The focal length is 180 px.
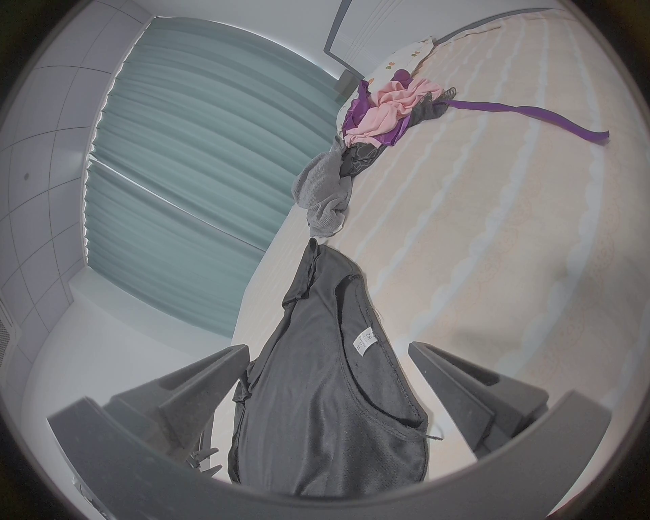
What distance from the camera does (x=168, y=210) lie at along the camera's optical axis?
1336 mm

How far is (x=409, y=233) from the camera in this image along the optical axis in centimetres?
19.9

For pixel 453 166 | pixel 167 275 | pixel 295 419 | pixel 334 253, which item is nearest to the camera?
pixel 453 166

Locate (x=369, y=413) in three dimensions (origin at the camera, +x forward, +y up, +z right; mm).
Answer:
(128, -141, 42)

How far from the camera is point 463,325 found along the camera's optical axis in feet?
0.35

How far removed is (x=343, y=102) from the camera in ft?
3.89

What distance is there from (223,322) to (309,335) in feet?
8.09

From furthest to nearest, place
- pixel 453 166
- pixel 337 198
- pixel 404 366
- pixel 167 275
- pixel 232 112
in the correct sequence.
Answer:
pixel 167 275 > pixel 232 112 > pixel 337 198 > pixel 453 166 > pixel 404 366

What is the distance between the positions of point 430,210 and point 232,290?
7.148 feet

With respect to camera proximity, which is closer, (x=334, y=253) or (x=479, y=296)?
(x=479, y=296)

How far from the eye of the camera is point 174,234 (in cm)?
146.4

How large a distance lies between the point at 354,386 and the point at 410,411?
0.07m

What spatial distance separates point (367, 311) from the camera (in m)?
0.20

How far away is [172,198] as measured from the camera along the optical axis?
50.98 inches

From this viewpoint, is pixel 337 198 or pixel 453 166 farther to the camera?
pixel 337 198

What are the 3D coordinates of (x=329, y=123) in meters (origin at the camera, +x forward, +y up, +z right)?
(1.269, 1.174, 0.044)

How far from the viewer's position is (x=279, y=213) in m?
1.60

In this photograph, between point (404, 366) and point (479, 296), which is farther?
point (404, 366)

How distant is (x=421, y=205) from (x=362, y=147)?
0.29 meters

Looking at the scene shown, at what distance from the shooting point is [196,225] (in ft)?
4.86

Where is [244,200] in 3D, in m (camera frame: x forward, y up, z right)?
(1.474, 0.547, -0.731)

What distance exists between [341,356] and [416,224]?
7.23 inches

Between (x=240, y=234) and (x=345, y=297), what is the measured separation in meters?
1.66
